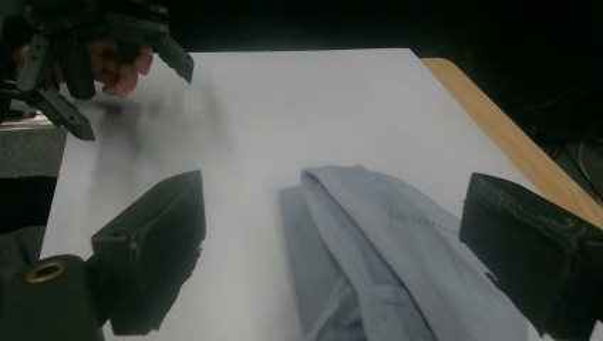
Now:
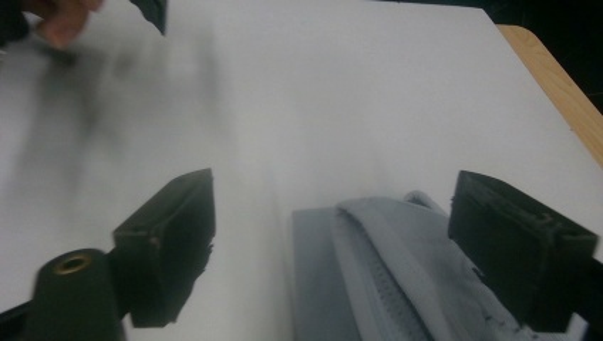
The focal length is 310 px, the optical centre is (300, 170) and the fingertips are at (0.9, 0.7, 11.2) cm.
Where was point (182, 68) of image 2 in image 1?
[194, 108]
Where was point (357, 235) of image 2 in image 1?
[322, 192]
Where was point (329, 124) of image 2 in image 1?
[300, 137]
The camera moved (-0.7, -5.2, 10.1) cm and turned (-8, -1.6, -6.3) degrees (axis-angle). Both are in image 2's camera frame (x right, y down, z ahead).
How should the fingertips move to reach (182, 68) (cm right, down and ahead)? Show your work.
Match in image 1: (194, 108)
Lens distortion: small
Without the rotation = (194, 108) rotated by (8, 1.6, 6.3) degrees = (209, 51)
Disparity in x = 209 − 182 = 27 px
Pixels from centre = 209 − 300 = -91 px
Depth = (focal length × move right − pixels from centre × move ahead) ÷ disparity = (310 × (-0.7) − (-91) × 10.1) ÷ 27 = (-217 − (-919.1)) ÷ 27 = 702.1 ÷ 27 = 26.0 cm
Right of the camera = (x − centre x) × depth ÷ focal length = (182 − 300) × 26.0 ÷ 310 = -9.9 cm
Down from the camera = (y − centre y) × depth ÷ focal length = (68 − 170) × 26.0 ÷ 310 = -8.6 cm
From the fingertips = (right, down, depth) − fingertips = (-9.9, -8.6, 26.0) − (0.9, 0.7, 11.2) = (-10.8, -9.3, 14.8) cm
Between the fingers? no
